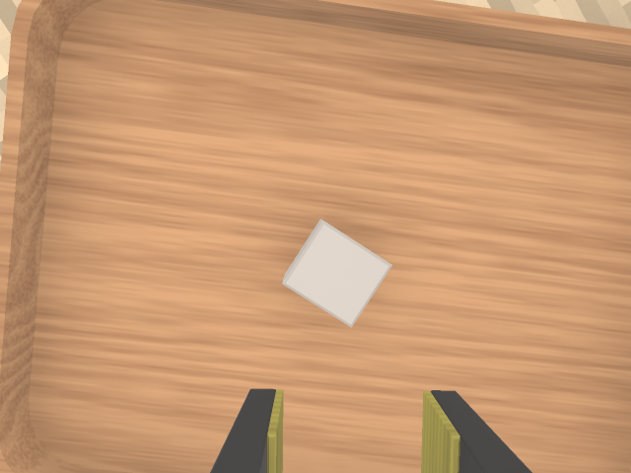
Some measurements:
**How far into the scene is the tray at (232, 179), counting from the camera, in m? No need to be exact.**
I'd say 0.19 metres.

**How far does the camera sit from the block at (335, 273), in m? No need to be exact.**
Close to 0.17 metres.

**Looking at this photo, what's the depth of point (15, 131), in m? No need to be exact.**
Point (15, 131) sits about 0.17 metres away.

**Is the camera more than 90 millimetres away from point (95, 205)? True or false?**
true

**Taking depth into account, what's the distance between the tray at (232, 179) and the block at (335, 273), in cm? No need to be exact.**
7 centimetres

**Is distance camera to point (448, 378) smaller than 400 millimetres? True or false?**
true

